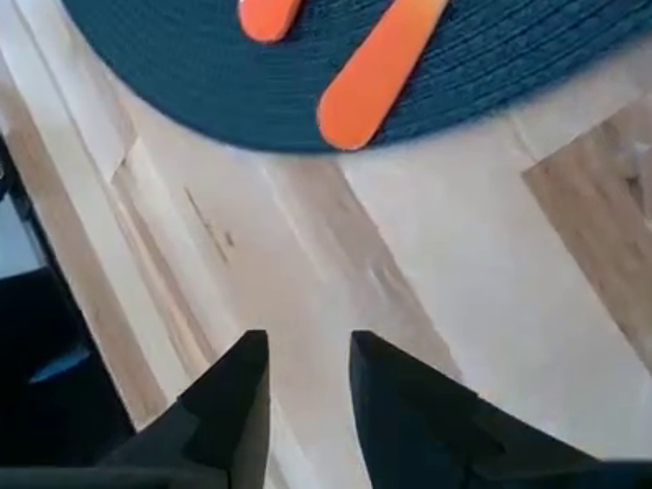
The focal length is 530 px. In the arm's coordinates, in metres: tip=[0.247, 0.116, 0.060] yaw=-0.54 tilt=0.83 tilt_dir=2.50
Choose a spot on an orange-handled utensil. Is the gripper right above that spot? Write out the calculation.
Orange-handled utensil: pixel (358, 99)
Going straight down, the gripper lands at: (468, 287)
Offset right in the image ≈ -0.036 m
Offset up in the image ≈ 0.052 m
Image right, in the arm's axes = (cos(yaw), sin(yaw)) = (cos(-0.54), sin(-0.54)) = (0.858, -0.514)
Image up, in the arm's axes = (-sin(yaw), cos(yaw)) = (0.514, 0.858)
Move = offset right × image right + offset up × image up = -0.036 × (0.858, -0.514) + 0.052 × (0.514, 0.858) = (-0.004, 0.063) m
Target = tip + move = (0.247, 0.116) + (-0.004, 0.063) = (0.243, 0.179) m
Length of the move = √((-0.004)² + 0.063²) = 0.063 m
Lined up (within 0.02 m)? 0.063 ≥ 0.02, so no
